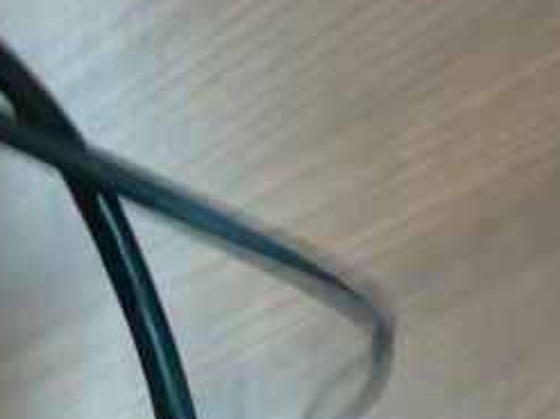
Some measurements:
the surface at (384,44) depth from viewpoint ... 35 cm.
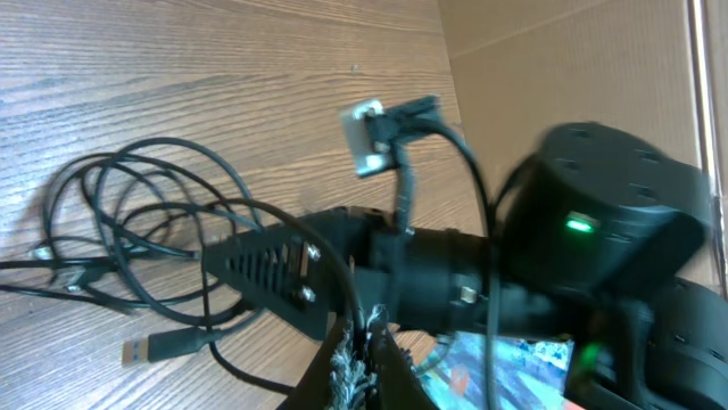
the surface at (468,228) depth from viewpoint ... 88 cm.
